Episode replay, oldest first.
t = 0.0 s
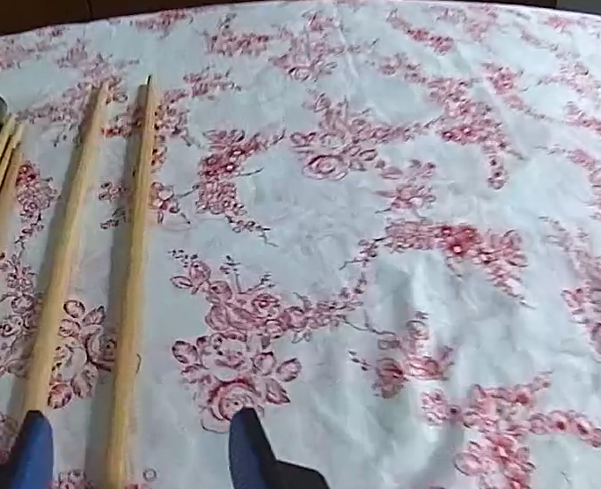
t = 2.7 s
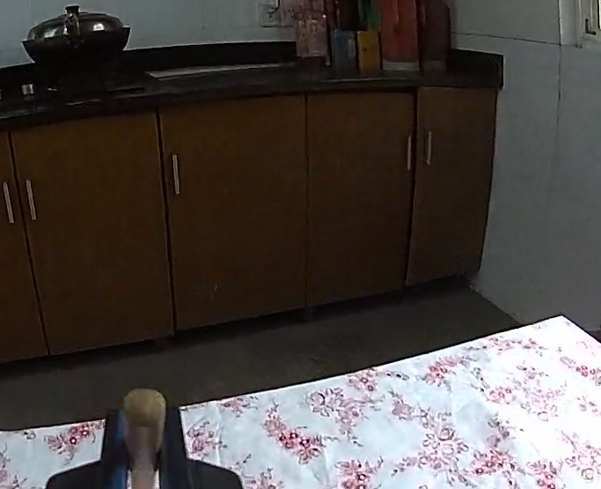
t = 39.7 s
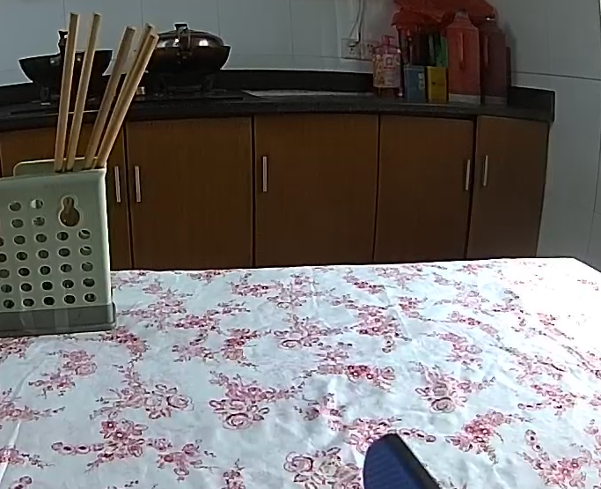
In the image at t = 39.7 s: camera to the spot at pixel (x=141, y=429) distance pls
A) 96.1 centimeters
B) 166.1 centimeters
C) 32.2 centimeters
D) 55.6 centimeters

C

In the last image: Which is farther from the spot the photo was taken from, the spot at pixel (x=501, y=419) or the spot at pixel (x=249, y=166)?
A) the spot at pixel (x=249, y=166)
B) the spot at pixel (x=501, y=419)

A

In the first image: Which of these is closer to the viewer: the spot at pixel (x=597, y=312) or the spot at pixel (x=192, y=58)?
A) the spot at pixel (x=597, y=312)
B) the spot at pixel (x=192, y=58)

A

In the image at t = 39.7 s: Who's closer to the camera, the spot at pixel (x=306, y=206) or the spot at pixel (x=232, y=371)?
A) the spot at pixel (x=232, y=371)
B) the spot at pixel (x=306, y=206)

A

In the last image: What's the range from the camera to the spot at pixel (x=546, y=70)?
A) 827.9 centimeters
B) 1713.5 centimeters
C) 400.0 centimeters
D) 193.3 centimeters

D

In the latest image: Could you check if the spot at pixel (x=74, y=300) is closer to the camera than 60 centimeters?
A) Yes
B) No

A

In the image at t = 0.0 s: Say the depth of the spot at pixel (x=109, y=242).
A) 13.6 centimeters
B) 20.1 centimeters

B

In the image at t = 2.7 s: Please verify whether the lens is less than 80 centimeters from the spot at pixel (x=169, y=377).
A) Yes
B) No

B

